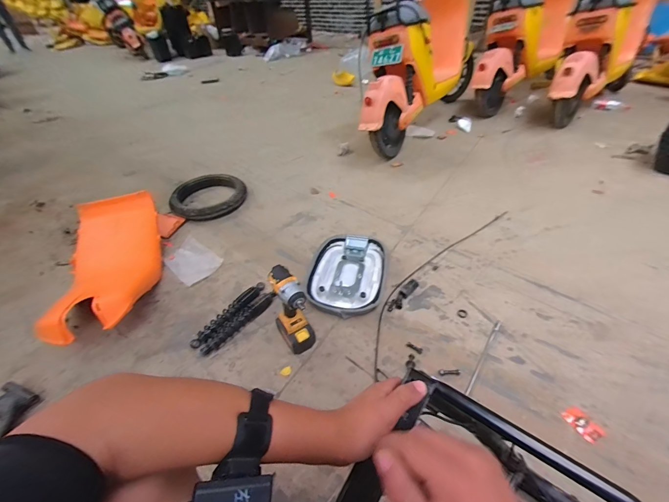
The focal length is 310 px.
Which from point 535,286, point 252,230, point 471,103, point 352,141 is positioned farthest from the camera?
point 471,103

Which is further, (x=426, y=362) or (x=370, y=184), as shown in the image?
(x=370, y=184)

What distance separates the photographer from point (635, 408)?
2.444ft

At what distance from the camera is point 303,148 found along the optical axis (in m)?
2.055

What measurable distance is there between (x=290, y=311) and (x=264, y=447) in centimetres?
53.6

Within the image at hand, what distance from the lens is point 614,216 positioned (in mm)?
1301

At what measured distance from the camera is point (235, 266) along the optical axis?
3.858 feet

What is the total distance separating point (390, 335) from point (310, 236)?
570 millimetres

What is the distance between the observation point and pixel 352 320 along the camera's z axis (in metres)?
0.981

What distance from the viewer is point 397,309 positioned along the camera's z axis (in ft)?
3.294

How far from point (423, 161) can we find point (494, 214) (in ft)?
1.849

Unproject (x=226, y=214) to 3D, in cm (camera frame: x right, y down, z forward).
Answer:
(-49.2, -16.6, 139.2)

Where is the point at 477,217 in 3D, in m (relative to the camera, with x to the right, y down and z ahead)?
(0.626, -0.144, 1.334)

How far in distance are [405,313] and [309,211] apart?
685mm

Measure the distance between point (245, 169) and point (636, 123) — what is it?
98.49 inches

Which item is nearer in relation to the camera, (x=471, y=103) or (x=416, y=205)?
(x=416, y=205)

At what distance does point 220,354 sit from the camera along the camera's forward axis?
35.28 inches

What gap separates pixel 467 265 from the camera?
1134 mm

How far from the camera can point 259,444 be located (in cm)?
30.0

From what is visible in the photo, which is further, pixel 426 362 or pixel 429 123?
pixel 429 123

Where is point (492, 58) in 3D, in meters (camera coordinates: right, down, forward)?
(0.999, -1.216, 1.933)

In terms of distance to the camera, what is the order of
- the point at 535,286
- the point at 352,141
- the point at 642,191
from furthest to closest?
the point at 352,141 → the point at 642,191 → the point at 535,286

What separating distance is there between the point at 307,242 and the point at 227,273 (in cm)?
34.2
